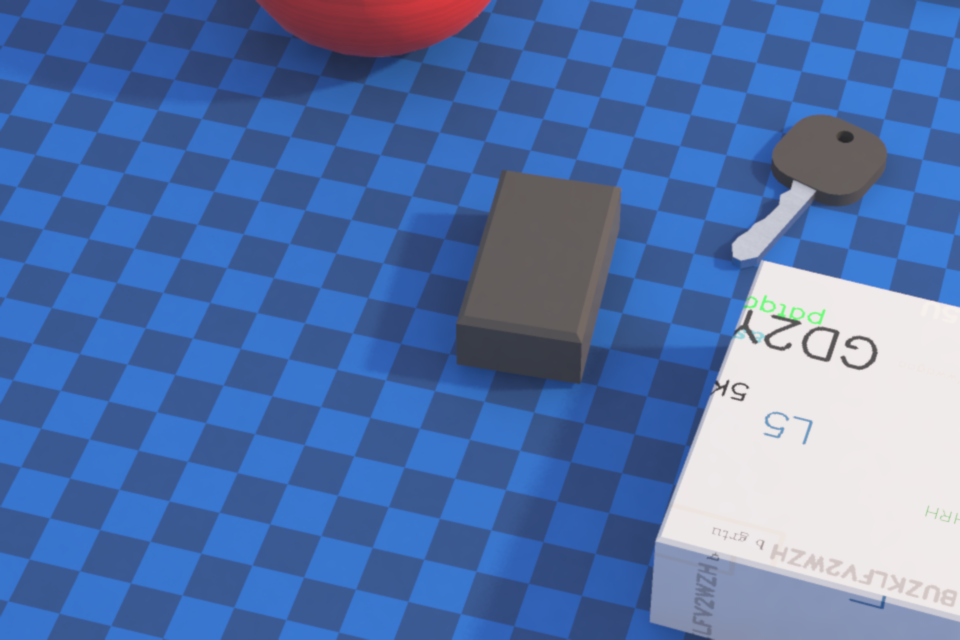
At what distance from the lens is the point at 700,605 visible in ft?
1.698

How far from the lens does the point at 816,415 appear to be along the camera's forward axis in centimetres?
52.8

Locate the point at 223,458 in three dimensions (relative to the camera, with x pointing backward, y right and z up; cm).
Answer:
(-55.6, -5.2, -2.8)

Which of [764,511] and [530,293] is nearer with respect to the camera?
[764,511]

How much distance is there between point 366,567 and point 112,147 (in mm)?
133

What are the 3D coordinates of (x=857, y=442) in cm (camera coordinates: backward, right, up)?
(-52.3, 7.2, -2.3)

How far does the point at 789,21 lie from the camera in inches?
25.42

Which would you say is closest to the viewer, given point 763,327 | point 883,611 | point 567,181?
point 883,611

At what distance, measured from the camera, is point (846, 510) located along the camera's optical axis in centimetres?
51.2

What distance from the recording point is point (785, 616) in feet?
1.678

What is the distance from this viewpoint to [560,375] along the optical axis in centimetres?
56.6

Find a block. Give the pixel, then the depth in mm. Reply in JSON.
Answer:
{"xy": [539, 277], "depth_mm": 568}

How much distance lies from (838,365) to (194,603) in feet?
0.439

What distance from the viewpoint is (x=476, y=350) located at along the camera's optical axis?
1.858 feet

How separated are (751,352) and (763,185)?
7.9 cm

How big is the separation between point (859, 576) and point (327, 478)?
0.371 feet

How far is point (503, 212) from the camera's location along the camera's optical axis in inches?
22.89

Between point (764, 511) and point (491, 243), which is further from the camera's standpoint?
point (491, 243)
